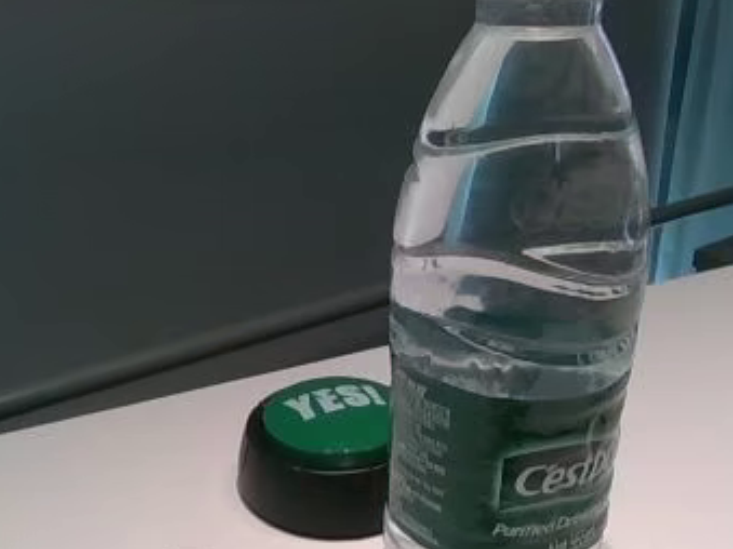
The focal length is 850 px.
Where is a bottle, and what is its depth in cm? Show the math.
Pixel: (520, 234)
Edge pixels: (393, 309), (637, 319)
Size in the image = √((637 − 393)² + (319 − 309)²) = 244 px
Real size ≈ 5.8 cm
Distance from the camera = focal length × real size ÷ size in the image = 850 × 5.8 ÷ 244 = 20.2 cm
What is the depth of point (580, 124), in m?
0.183
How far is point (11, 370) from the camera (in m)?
0.848
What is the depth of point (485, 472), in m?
0.210
